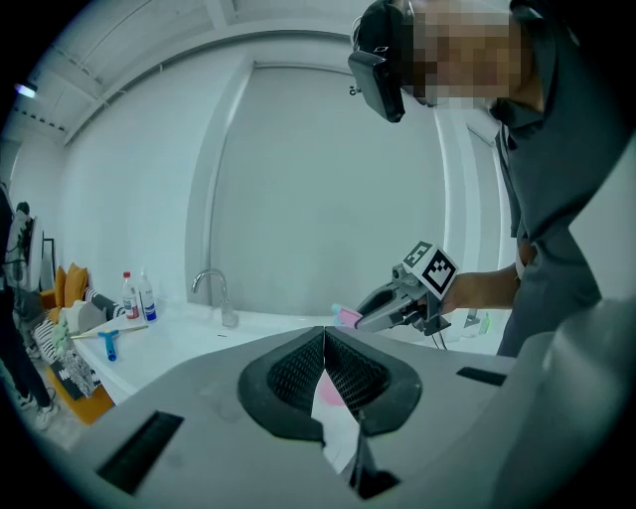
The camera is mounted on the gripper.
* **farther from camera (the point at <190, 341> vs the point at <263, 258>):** the point at <263, 258>
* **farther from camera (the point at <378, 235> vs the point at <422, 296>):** the point at <378, 235>
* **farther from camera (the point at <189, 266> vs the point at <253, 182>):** the point at <253, 182>
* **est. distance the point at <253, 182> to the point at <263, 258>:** 428 mm
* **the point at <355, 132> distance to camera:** 765 mm
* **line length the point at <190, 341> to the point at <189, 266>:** 367 mm
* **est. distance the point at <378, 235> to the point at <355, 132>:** 656 mm
